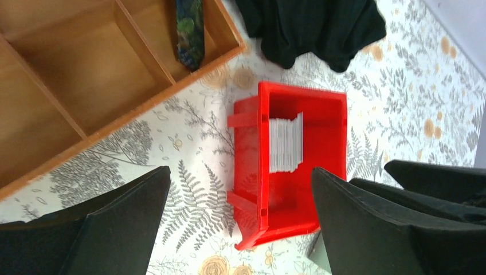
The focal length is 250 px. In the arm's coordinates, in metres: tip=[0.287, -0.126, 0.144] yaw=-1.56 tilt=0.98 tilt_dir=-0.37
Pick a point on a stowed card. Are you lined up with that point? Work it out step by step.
Stowed card: pixel (286, 128)
Where the gripper would land if it went straight down: (180, 157)
Gap right in the image ≈ 0.090 m
Gap up in the image ≈ 0.031 m
Image right, in the arm's axes = (cos(yaw), sin(yaw)) = (cos(-1.56), sin(-1.56)) = (0.011, -1.000)
Image up, in the arm's axes = (-sin(yaw), cos(yaw)) = (1.000, 0.011)
Move = gap right * image right + gap up * image up = 0.090 * (0.011, -1.000) + 0.031 * (1.000, 0.011) = (0.032, -0.090) m
Goal = tip + move = (0.287, -0.126) + (0.032, -0.090) = (0.319, -0.216) m
Length of the move = sqrt(0.032^2 + (-0.090)^2) = 0.096 m
Lined up (within 0.02 m)? 0.096 >= 0.02, so no
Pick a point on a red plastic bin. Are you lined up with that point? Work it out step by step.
Red plastic bin: pixel (279, 223)
Where the gripper would land if it went straight down: (180, 157)
Gap right in the image ≈ 0.112 m
Gap up in the image ≈ -0.080 m
Image right, in the arm's axes = (cos(yaw), sin(yaw)) = (cos(-1.56), sin(-1.56)) = (0.011, -1.000)
Image up, in the arm's axes = (-sin(yaw), cos(yaw)) = (1.000, 0.011)
Move = gap right * image right + gap up * image up = 0.112 * (0.011, -1.000) + (-0.080) * (1.000, 0.011) = (-0.079, -0.113) m
Goal = tip + move = (0.287, -0.126) + (-0.079, -0.113) = (0.208, -0.239) m
Length of the move = sqrt((-0.079)^2 + (-0.113)^2) = 0.138 m
Lined up (within 0.02 m)? 0.138 >= 0.02, so no
